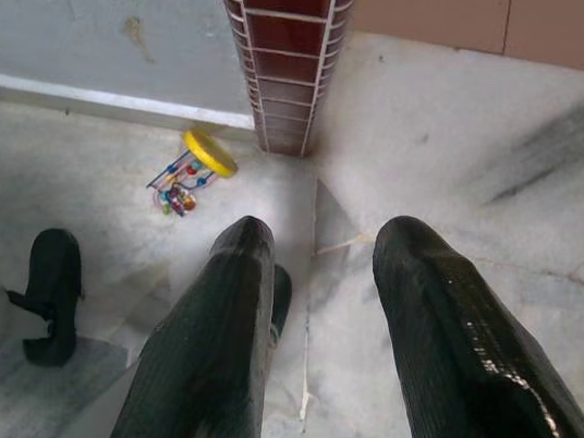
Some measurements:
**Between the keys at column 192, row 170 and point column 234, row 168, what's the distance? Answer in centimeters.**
7.4

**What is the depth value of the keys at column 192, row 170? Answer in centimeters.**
65.3

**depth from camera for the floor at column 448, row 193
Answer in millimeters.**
665

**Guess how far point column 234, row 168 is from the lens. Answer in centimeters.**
62.2

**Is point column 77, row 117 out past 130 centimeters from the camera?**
no

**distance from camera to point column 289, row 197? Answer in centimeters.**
65.8

